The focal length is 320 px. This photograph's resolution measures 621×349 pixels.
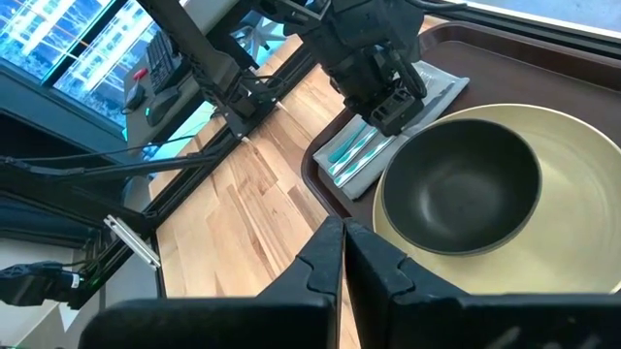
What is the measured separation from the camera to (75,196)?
613 mm

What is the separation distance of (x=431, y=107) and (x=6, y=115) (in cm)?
329.9

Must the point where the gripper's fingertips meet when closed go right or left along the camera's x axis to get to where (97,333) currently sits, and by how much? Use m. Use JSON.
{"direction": "left", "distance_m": 0.036}

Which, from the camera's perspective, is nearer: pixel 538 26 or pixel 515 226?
pixel 515 226

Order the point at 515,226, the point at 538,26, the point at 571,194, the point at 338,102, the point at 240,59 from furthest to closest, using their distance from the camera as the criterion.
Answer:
the point at 240,59
the point at 338,102
the point at 538,26
the point at 571,194
the point at 515,226

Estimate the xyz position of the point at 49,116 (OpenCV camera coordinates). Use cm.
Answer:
(-234.7, -52.3, 274.0)

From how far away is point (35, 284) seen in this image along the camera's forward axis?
2.263ft

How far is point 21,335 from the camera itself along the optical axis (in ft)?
8.834

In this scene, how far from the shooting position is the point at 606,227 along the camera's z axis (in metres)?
0.283

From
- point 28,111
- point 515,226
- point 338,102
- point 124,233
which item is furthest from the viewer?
point 28,111

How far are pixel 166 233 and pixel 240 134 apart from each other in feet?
0.936

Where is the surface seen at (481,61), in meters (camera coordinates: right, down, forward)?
(0.240, -0.168, 0.458)

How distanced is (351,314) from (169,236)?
19.24 inches

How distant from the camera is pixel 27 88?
275.2cm

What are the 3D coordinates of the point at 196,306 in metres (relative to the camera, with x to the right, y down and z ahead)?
(-0.014, 0.015, 0.035)

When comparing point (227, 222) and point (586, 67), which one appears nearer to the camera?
point (586, 67)

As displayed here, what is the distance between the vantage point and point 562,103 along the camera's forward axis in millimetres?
368

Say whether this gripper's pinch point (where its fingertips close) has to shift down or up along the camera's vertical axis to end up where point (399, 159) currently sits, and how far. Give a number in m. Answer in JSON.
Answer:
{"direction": "up", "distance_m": 0.038}

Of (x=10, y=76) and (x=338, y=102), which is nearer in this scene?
(x=338, y=102)

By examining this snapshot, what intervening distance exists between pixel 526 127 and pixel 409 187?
150 millimetres

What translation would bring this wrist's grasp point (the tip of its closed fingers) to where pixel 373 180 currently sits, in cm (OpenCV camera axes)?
(7.0, -1.2, 34.7)

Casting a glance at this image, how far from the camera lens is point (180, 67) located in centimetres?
91.2

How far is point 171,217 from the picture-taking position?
0.738 metres

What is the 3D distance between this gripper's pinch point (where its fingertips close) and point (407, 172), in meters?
0.268

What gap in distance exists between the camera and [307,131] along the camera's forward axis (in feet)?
1.999

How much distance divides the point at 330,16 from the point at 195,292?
0.511m

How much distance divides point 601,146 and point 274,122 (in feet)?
1.760
